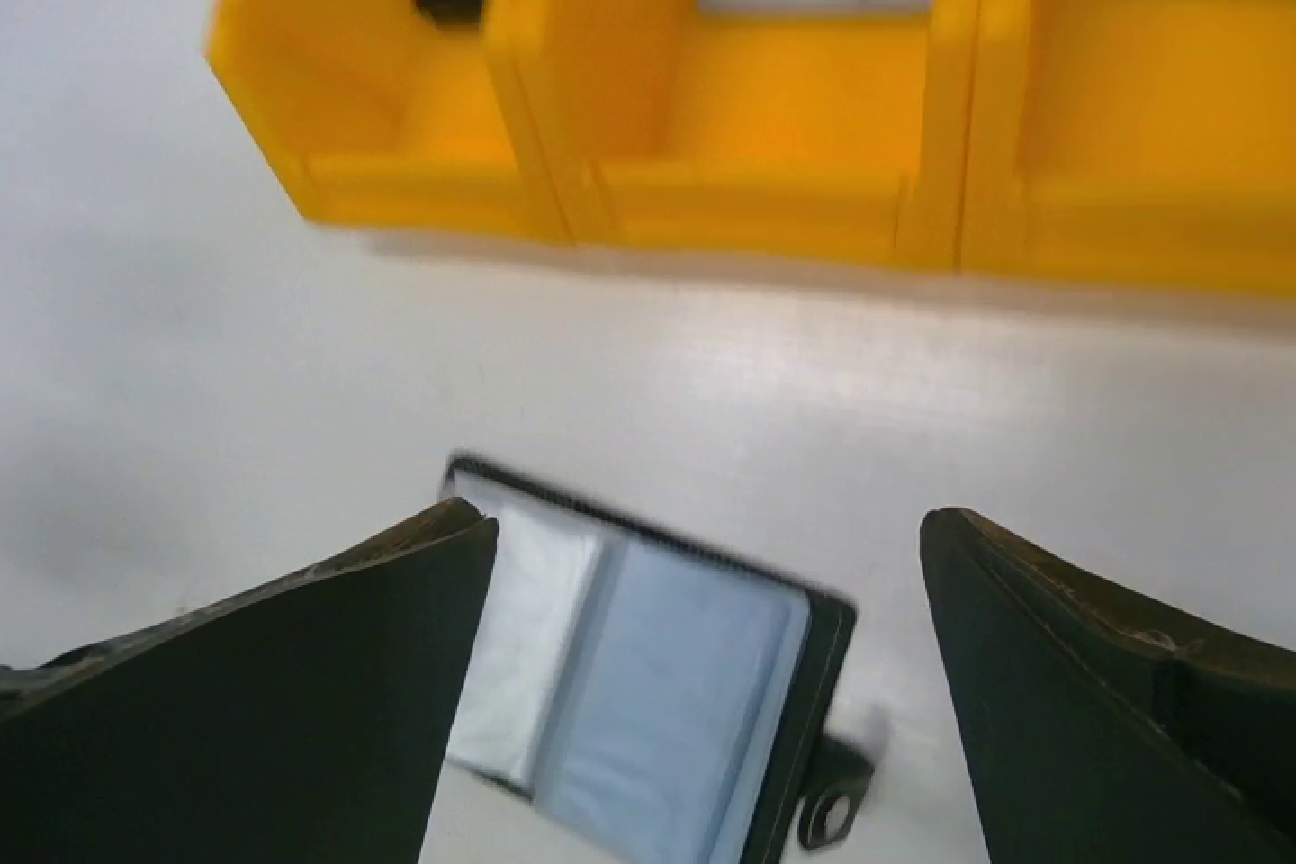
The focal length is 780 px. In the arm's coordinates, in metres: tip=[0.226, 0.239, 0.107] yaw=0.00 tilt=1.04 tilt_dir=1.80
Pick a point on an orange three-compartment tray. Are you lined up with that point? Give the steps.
Orange three-compartment tray: at (787, 198)
Spot straight below the gripper: (827, 524)
Error right in the image ≈ 0.001 m
Error up in the image ≈ 0.088 m
Image right, in the arm's axes = (cos(yaw), sin(yaw)) = (cos(0.00), sin(0.00)) = (1.000, 0.000)
Image up, in the arm's axes = (-sin(yaw), cos(yaw)) = (0.000, 1.000)
Move = error right × image right + error up × image up = 0.001 × (1.000, 0.000) + 0.088 × (0.000, 1.000) = (0.001, 0.088) m
Goal = tip + move = (0.226, 0.239) + (0.001, 0.088) = (0.227, 0.327) m
Length of the move = √(0.001² + 0.088²) = 0.088 m
Lined up (within 0.02 m)? 0.088 ≥ 0.02, so no
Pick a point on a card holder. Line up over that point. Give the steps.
Card holder: at (661, 693)
Spot straight below the gripper: (827, 524)
Error right in the image ≈ -0.053 m
Error up in the image ≈ -0.055 m
Image right, in the arm's axes = (cos(yaw), sin(yaw)) = (cos(0.00), sin(0.00)) = (1.000, 0.000)
Image up, in the arm's axes = (-sin(yaw), cos(yaw)) = (0.000, 1.000)
Move = error right × image right + error up × image up = -0.053 × (1.000, 0.000) + (-0.055) × (0.000, 1.000) = (-0.053, -0.055) m
Goal = tip + move = (0.226, 0.239) + (-0.053, -0.055) = (0.173, 0.184) m
Length of the move = √((-0.053)² + (-0.055)²) = 0.076 m
Lined up before moving (within 0.02 m)? 0.076 ≥ 0.02, so no
